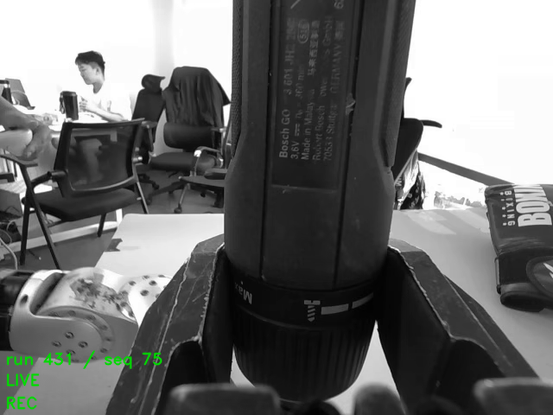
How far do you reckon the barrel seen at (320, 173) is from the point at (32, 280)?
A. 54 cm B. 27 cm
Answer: B
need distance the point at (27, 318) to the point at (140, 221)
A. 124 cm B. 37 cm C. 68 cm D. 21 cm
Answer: B
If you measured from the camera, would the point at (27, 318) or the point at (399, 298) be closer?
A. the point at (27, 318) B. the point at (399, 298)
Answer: B
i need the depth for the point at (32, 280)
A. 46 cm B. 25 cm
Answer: B
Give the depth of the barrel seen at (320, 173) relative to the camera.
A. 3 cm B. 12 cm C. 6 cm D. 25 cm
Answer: C
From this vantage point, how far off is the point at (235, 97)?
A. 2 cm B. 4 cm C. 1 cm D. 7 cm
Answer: D
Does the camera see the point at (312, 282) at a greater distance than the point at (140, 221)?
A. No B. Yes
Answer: A
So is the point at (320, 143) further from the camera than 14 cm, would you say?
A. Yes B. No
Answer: B
